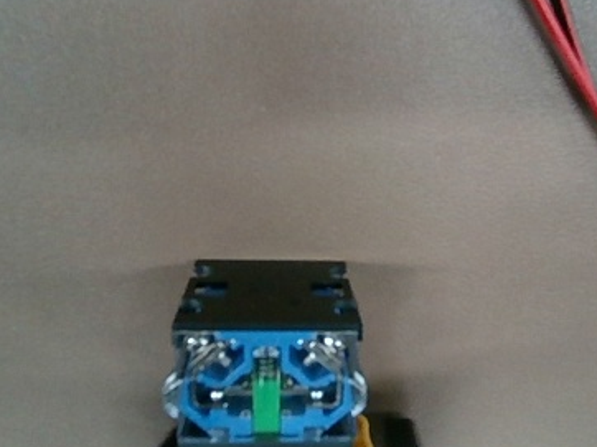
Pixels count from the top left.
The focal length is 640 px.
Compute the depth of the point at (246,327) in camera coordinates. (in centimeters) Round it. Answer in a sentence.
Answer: Measured from the camera, the point at (246,327) is 12 cm away.
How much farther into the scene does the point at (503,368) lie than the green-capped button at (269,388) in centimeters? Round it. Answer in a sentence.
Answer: The range offset of the point at (503,368) beyond the green-capped button at (269,388) is 3 cm.
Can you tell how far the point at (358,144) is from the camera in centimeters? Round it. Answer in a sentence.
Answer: The camera is separated from the point at (358,144) by 13 cm.
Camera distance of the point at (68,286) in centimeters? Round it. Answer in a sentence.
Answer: The camera is separated from the point at (68,286) by 14 cm.
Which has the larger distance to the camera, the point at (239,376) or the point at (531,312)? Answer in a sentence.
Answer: Looking at the point at (239,376) and the point at (531,312), the one further back is the point at (531,312).
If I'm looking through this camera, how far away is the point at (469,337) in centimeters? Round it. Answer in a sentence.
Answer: From where the picture was taken, the point at (469,337) is about 15 cm away.
